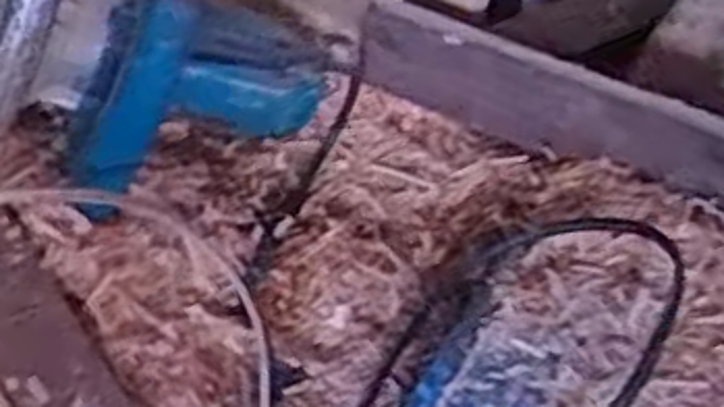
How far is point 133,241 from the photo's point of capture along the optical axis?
0.747 meters

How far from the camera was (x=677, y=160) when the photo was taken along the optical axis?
73.4 centimetres

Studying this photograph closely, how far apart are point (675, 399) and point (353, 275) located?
7.82 inches

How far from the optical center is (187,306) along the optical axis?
724 millimetres

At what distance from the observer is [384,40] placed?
80.8cm

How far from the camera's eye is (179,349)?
69.7cm

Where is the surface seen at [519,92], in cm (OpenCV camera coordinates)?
(9.3, -6.6, 77.6)

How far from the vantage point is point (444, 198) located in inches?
31.51

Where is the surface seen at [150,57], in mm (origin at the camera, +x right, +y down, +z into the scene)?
(-116, -80, 689)

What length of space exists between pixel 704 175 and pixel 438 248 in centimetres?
15.3

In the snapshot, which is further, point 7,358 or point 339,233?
point 339,233

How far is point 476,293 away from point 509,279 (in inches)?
0.80

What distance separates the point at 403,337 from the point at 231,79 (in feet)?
0.625

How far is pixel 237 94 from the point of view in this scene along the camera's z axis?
784mm

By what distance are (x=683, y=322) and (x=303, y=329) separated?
0.203 metres

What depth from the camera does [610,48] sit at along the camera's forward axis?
3.081 feet

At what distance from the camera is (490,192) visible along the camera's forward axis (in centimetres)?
79.0

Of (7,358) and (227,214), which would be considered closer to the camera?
(7,358)

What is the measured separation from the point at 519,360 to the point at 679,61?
295 millimetres

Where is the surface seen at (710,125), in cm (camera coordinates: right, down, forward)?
(18.9, -4.2, 71.7)
